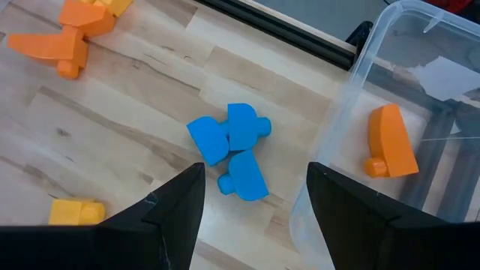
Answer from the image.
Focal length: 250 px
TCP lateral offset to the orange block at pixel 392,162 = right: 190 millimetres
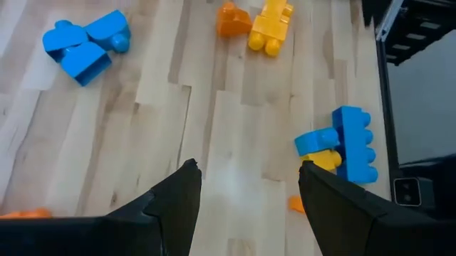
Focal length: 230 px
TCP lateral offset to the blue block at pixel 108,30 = left: 209 millimetres
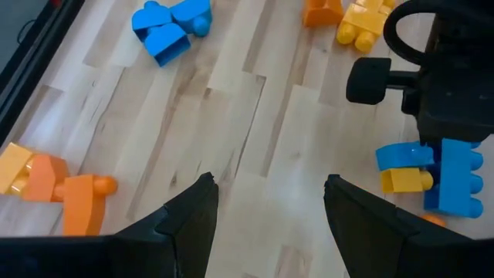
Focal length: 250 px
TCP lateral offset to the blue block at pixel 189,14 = left: 107 millimetres
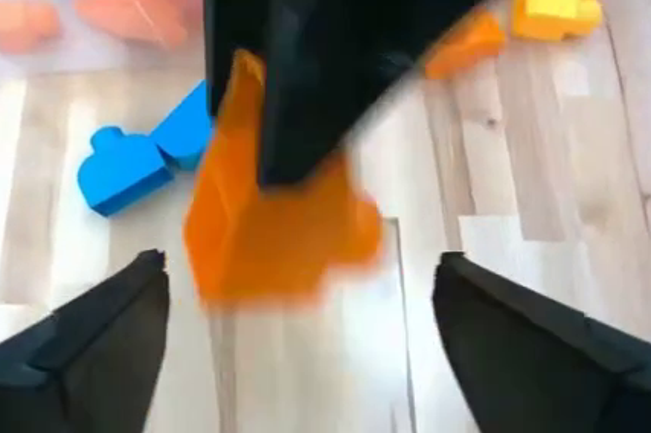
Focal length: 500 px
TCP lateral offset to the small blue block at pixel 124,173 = left: 110 millimetres
